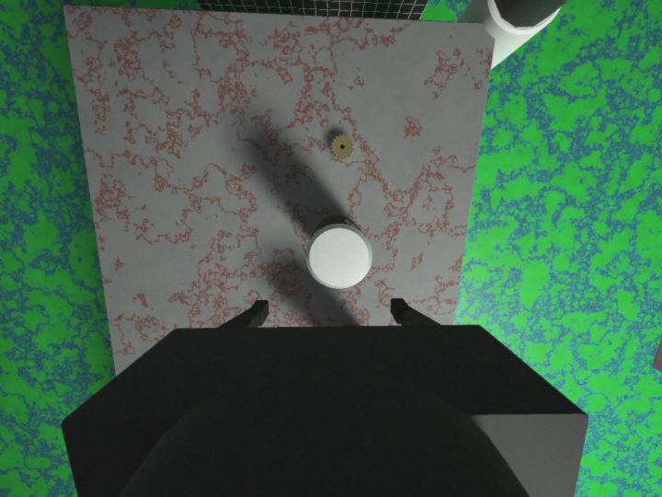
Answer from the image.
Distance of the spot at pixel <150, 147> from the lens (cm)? 34.7
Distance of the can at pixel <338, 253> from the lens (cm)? 25.0
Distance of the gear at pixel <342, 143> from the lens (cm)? 33.3
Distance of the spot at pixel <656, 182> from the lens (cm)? 95.0
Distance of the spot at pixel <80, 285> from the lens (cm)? 104.4
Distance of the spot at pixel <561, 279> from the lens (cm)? 102.7
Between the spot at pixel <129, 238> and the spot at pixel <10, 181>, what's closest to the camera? spot at pixel <129, 238>
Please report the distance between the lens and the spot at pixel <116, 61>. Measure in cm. 32.6
